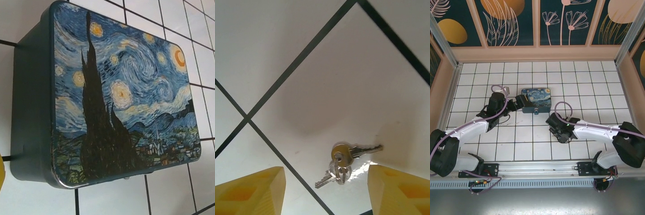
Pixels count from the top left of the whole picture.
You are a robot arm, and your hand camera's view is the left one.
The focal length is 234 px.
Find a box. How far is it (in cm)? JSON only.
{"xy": [122, 105], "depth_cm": 18.2}
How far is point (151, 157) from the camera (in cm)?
18.8
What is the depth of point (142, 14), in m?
0.382
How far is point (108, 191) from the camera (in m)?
0.239
